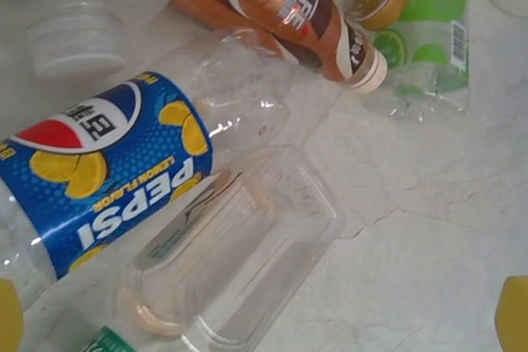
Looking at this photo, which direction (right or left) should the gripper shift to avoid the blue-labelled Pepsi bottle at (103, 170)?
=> Right
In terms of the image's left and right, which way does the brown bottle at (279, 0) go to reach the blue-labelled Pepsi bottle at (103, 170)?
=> Left
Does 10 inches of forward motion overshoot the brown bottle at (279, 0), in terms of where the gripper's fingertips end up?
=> Yes
